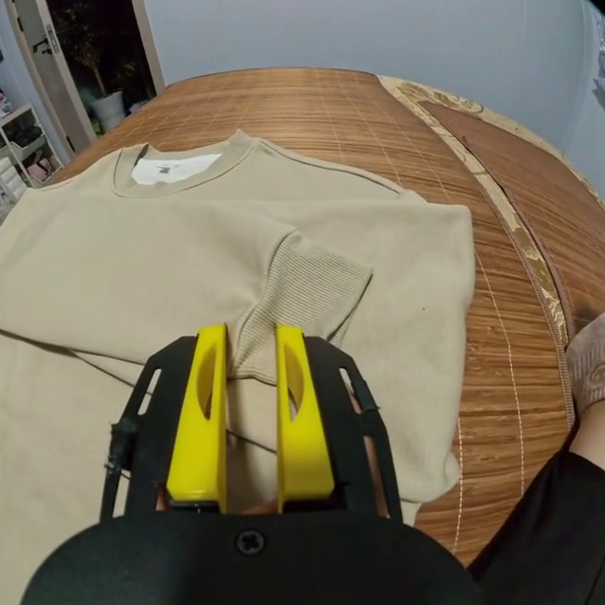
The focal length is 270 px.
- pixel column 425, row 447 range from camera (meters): 0.121
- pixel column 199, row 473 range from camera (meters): 0.055
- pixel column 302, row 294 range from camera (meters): 0.172
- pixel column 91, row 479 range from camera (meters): 0.110
